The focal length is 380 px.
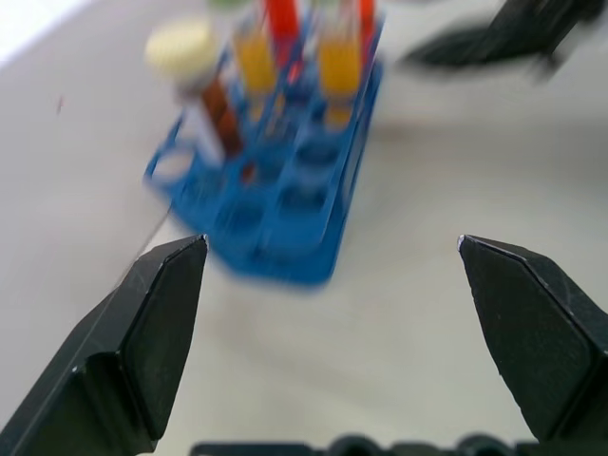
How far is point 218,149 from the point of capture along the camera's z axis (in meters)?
0.23

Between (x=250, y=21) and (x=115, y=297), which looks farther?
(x=250, y=21)

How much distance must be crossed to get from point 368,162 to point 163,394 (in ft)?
0.83

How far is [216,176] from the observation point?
23.9 cm

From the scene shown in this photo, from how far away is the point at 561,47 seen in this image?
20.6cm

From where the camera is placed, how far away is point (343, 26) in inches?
9.09

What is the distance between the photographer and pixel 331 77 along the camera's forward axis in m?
0.25

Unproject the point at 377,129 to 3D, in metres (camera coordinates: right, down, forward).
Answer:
(0.061, -0.084, 0.315)

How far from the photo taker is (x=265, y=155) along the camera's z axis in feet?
0.80

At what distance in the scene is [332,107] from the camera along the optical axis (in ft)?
0.84

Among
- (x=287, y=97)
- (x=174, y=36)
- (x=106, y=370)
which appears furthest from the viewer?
(x=287, y=97)

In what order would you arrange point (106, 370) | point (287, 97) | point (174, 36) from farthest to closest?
point (287, 97), point (174, 36), point (106, 370)

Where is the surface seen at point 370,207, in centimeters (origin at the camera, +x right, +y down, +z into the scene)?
(4.8, -1.6, 27.1)

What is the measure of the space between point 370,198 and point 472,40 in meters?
0.12

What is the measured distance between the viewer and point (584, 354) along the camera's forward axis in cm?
6.1

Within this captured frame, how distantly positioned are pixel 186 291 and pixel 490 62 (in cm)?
22.1

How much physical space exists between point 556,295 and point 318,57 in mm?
221

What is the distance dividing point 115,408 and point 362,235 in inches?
8.34

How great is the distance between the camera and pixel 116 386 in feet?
0.20

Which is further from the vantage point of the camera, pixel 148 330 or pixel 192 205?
pixel 192 205

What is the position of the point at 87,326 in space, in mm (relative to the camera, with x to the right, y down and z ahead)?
(-37, 17, 63)

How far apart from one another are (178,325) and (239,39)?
0.716 feet
